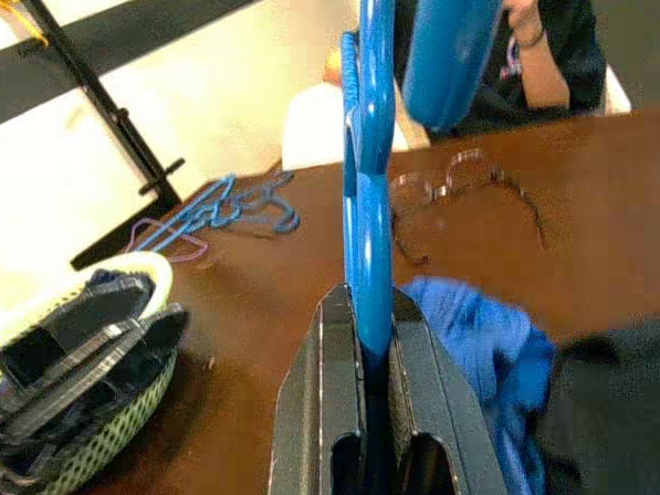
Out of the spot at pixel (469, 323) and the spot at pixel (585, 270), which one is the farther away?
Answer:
the spot at pixel (585, 270)
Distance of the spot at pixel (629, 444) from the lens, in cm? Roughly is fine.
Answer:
around 15 cm
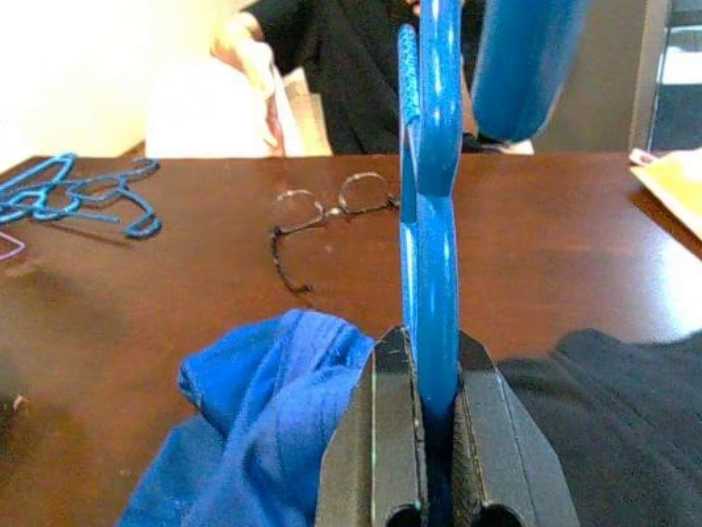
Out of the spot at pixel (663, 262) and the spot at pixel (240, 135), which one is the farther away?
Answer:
the spot at pixel (240, 135)
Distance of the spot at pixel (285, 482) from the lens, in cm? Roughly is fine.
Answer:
around 22 cm
